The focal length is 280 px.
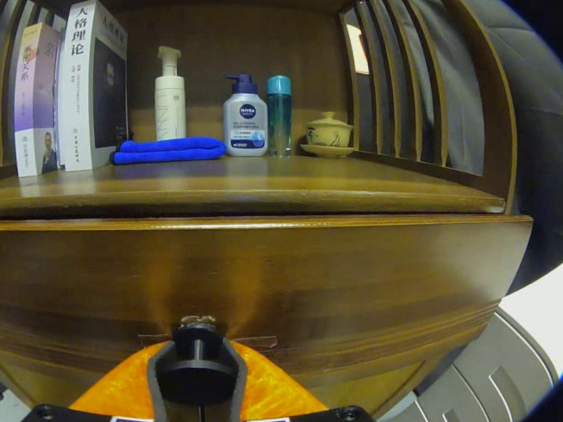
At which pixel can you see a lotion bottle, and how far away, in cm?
[245, 118], 36.8 cm

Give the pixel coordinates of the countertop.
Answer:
(303, 191)

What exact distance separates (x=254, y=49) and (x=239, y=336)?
521 mm

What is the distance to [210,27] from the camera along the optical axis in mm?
413

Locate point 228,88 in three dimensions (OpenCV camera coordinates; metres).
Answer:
(-0.078, -0.251, 0.453)

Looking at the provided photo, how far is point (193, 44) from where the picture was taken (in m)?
0.415

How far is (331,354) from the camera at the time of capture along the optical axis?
0.167 metres

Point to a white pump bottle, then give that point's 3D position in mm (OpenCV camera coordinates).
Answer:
[168,97], at (-142, -182, 336)

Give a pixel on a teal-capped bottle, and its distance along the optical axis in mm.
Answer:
(280,114), 393 mm

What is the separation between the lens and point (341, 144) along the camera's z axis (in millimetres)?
426

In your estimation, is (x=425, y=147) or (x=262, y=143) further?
(x=262, y=143)

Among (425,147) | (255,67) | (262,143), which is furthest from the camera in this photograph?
(255,67)

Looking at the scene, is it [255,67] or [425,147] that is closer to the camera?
[425,147]

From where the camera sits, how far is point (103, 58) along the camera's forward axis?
0.825 feet

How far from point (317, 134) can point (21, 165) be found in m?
0.410

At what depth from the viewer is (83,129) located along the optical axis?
238 millimetres

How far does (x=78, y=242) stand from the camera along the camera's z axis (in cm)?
10.9

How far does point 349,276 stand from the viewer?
5.95 inches

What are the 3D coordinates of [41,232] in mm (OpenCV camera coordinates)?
(-116, 10, 102)

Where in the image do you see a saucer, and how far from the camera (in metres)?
(328, 152), 0.425 metres

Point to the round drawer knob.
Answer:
[197, 350]

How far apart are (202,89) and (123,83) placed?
0.457ft

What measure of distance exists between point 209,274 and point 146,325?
0.052m
